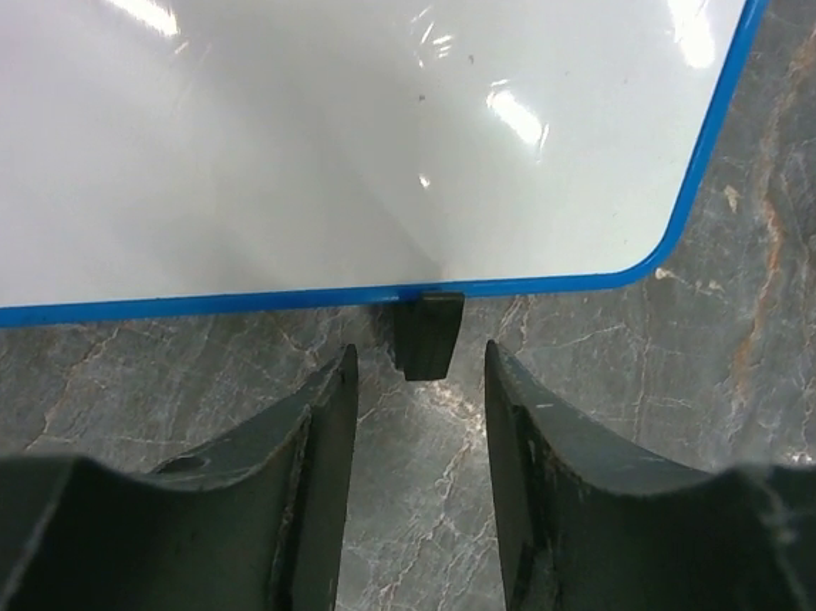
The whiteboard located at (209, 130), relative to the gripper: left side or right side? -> The answer is left.
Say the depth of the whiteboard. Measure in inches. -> About 5.1 inches from the camera.
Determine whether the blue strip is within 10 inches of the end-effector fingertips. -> Yes
